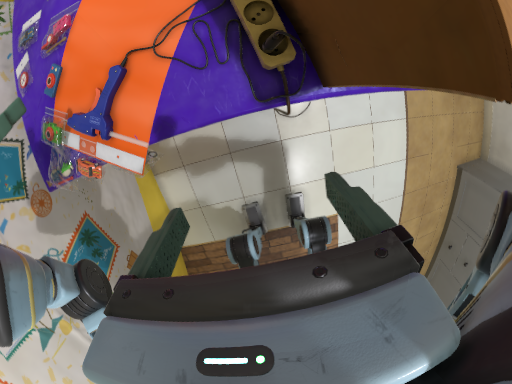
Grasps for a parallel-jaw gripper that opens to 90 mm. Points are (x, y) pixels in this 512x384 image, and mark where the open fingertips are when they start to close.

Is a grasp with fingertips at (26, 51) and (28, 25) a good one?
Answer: Yes

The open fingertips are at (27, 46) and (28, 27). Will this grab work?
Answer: Yes

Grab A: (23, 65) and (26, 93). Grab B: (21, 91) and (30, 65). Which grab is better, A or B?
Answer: B

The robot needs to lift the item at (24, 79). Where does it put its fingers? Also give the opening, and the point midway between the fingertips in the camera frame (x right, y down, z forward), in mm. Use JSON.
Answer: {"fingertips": [[21, 94], [29, 64]], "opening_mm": 73, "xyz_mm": [-504, -246, 186]}

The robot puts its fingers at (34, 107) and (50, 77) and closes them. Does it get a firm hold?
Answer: No

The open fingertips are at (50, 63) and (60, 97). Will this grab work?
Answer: No

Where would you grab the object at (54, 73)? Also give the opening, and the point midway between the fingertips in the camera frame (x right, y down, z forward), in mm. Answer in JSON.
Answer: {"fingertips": [[45, 95], [65, 63]], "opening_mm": 86, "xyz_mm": [-375, -208, 206]}

